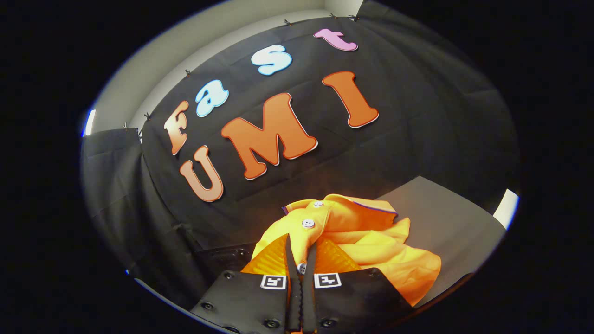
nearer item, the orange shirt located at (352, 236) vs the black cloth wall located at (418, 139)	orange shirt
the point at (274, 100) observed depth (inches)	23.8
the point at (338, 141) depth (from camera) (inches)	23.7
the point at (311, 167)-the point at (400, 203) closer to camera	point at (400, 203)
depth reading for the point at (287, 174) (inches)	25.7
